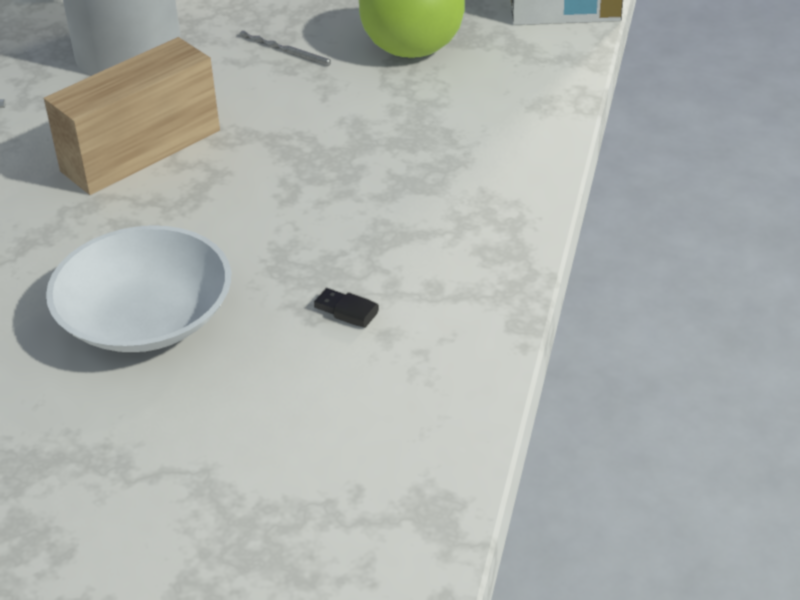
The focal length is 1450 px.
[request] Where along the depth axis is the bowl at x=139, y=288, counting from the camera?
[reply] It's about 721 mm away.
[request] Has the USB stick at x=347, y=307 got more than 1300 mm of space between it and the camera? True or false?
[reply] false
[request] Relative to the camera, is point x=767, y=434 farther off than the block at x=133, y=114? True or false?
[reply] true
